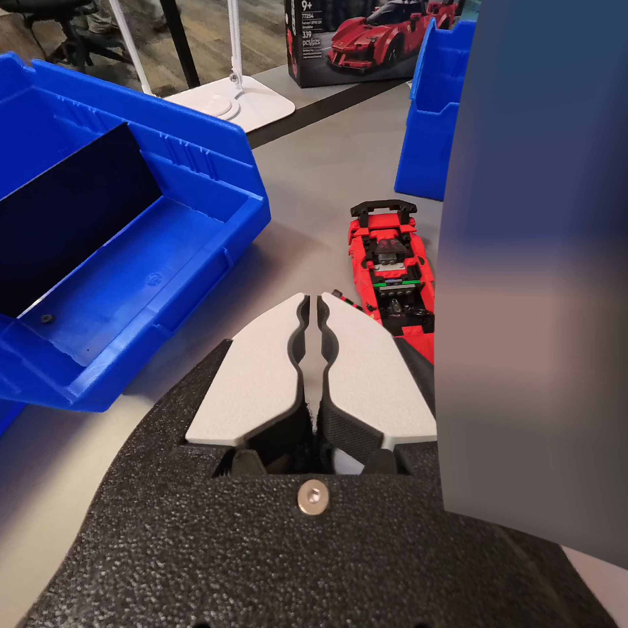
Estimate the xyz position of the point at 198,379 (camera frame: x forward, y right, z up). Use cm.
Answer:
(8.0, -3.5, -2.0)

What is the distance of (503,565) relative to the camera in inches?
1.63

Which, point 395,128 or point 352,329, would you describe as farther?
point 395,128

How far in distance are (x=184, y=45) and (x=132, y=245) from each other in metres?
1.829

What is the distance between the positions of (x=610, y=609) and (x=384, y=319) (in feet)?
0.690

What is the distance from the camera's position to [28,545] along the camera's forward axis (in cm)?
16.4

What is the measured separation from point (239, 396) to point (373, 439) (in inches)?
1.49

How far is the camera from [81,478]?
7.13 inches

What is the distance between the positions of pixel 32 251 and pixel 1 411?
5.15 inches

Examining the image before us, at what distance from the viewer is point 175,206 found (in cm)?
29.9

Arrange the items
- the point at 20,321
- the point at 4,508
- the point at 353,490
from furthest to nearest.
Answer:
the point at 20,321 → the point at 4,508 → the point at 353,490

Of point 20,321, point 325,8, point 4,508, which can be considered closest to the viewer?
point 4,508

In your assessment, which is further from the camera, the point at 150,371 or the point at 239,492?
the point at 150,371

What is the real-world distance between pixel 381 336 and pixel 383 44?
0.557 m

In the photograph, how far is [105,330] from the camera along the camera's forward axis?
0.230m

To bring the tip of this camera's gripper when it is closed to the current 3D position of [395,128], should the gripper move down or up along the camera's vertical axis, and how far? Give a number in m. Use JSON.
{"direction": "up", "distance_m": 0.271}

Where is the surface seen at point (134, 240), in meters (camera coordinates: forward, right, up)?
(0.277, -0.189, 0.077)

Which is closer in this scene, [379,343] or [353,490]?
[353,490]

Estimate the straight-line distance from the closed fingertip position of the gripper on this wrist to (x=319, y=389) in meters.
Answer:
0.097

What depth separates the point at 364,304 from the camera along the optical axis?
230 mm

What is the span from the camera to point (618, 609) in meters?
0.151

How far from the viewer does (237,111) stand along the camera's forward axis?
0.401 metres

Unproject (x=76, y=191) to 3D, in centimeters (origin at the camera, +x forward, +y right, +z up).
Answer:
(23.0, -20.8, 10.7)

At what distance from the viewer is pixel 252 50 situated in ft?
7.179

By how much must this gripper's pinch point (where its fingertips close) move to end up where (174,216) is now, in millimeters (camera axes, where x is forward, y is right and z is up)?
(149, -155, 100)

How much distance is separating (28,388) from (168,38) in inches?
134.39

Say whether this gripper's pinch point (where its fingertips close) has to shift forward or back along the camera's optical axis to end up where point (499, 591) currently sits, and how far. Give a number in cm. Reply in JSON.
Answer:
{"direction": "back", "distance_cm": 10.5}
